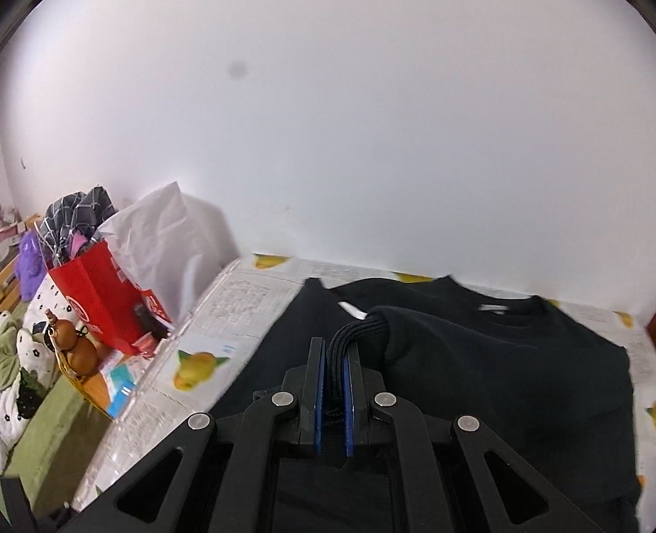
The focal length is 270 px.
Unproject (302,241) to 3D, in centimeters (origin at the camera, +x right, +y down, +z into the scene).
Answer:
(-4.5, -4.5, 47.9)

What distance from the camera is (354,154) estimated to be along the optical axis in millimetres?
368

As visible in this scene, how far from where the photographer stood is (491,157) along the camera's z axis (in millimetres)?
299

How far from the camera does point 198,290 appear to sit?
433 mm

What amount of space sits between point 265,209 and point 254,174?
6.7cm

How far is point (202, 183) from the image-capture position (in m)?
0.469

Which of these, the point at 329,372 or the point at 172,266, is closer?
the point at 329,372

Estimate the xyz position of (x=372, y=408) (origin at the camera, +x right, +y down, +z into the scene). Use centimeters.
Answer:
(1.3, 4.2, 7.1)

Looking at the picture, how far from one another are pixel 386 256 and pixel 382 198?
99 mm

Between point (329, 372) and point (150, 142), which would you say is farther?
point (150, 142)

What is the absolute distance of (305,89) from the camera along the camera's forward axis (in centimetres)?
32.9

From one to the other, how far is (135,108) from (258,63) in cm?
32.7

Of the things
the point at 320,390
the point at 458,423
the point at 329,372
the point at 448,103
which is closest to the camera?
the point at 458,423

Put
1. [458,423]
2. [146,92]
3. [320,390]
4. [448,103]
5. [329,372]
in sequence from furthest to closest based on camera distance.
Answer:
[146,92] → [448,103] → [329,372] → [320,390] → [458,423]

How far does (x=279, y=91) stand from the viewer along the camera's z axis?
339 millimetres

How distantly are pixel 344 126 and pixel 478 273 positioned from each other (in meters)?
0.316

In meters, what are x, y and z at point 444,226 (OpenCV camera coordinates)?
(0.176, -0.061, 0.380)

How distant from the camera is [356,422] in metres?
0.067

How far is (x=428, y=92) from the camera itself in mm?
284

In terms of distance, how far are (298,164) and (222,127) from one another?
0.154 m

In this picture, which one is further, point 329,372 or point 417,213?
point 417,213

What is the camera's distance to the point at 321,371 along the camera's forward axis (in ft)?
0.301

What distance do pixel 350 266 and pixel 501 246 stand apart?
255mm
